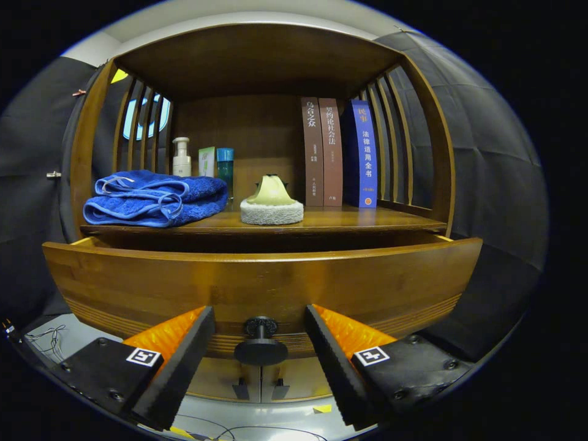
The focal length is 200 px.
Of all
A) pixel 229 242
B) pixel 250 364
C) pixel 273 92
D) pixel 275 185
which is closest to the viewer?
pixel 250 364

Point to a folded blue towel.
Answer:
(155,199)

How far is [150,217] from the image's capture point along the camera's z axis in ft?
0.59

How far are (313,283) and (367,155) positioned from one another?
0.33 metres

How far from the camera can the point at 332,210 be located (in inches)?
13.12

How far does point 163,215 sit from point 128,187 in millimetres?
90

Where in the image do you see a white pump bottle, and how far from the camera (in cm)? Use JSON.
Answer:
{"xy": [181, 158], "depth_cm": 38.2}

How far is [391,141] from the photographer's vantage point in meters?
0.35

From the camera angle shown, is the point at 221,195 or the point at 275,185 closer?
the point at 275,185

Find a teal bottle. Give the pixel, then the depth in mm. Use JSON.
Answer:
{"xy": [225, 168], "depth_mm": 406}

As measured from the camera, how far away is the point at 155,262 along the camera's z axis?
11.6 centimetres

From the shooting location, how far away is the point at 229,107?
1.540ft

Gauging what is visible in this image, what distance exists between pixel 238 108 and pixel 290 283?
22.02 inches

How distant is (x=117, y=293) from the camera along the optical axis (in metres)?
0.11

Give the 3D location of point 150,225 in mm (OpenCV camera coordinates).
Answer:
(-152, 5, 176)

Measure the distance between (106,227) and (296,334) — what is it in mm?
259

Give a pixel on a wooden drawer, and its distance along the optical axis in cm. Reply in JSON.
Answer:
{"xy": [256, 282], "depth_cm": 13.1}

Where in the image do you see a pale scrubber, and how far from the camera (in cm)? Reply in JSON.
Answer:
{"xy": [271, 202], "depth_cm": 21.0}

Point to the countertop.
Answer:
(354, 219)

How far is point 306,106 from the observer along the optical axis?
13.86 inches

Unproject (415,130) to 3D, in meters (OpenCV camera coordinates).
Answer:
(0.575, -0.465, 0.697)

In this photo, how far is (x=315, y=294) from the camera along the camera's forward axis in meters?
0.14

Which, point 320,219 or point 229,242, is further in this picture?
point 320,219
